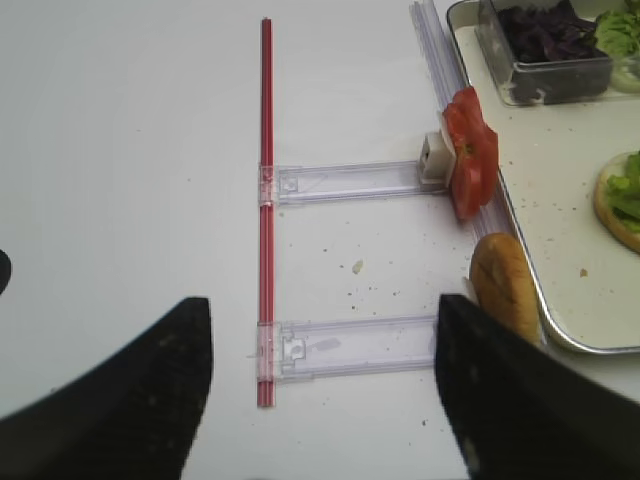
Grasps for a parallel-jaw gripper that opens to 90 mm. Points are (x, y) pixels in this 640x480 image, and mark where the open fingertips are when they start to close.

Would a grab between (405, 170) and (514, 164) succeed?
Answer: Yes

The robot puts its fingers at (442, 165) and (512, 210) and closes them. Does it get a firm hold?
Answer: No

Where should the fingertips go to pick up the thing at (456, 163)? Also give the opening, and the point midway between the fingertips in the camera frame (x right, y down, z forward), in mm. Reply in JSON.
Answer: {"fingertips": [[400, 162], [511, 151]], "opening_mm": 86, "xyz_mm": [104, -46, 378]}

